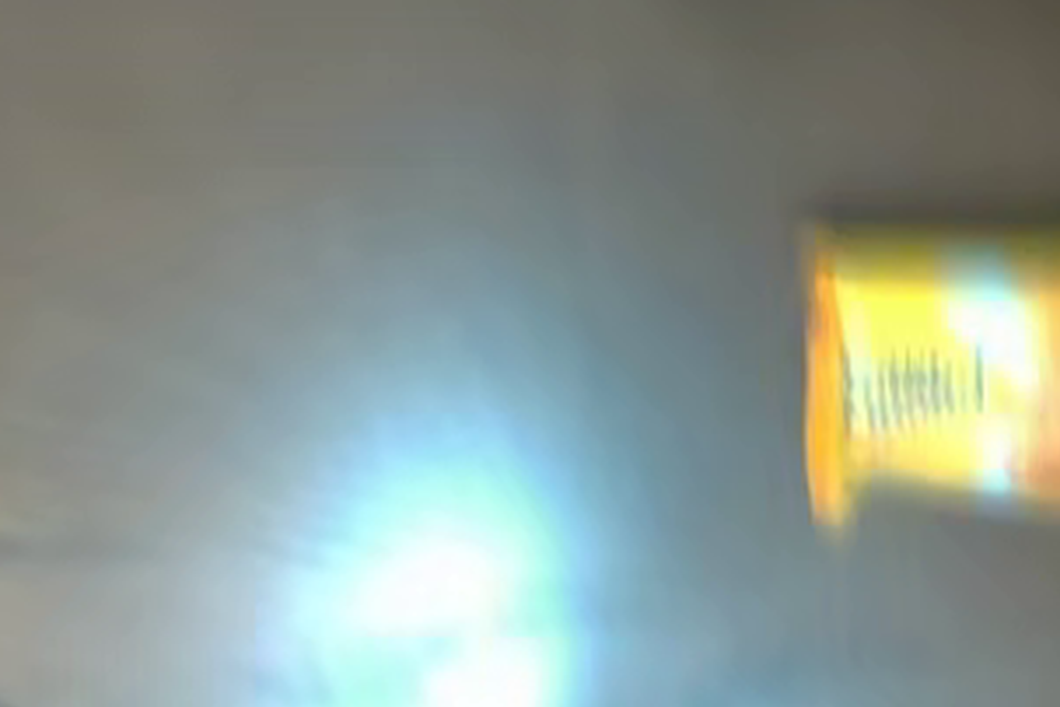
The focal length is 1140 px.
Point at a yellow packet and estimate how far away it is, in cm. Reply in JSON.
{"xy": [956, 316], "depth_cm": 26.0}
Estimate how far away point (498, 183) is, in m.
0.297
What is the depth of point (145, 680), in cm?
34.1
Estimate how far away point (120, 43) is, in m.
0.308
